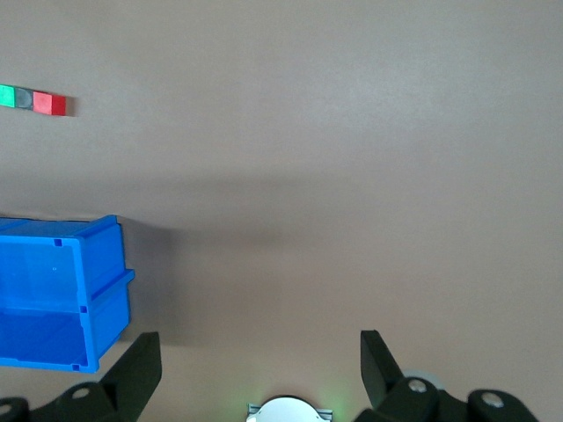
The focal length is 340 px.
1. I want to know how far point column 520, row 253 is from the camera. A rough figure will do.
610 millimetres
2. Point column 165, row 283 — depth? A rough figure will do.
705 millimetres
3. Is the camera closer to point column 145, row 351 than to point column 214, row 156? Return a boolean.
true
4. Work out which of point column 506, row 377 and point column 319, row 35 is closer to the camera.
point column 319, row 35
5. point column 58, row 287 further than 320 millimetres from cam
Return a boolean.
true
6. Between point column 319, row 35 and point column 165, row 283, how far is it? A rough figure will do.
555 millimetres
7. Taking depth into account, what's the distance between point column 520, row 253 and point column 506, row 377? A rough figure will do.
261 millimetres
